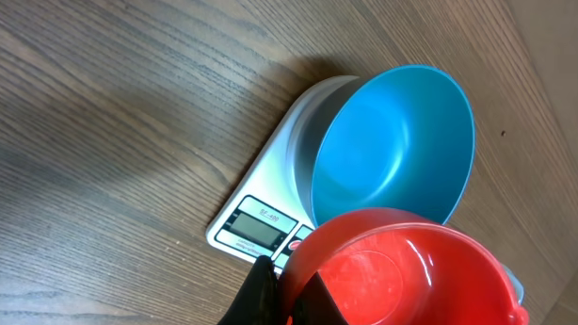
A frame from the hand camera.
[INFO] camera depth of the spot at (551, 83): 47 centimetres
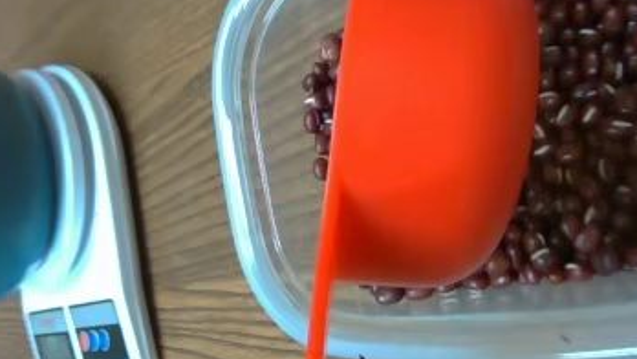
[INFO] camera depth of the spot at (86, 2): 41 centimetres
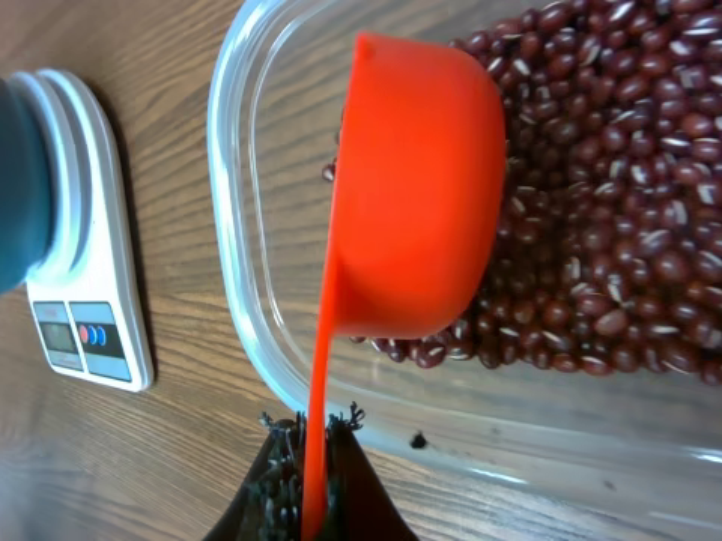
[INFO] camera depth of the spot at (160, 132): 28 centimetres
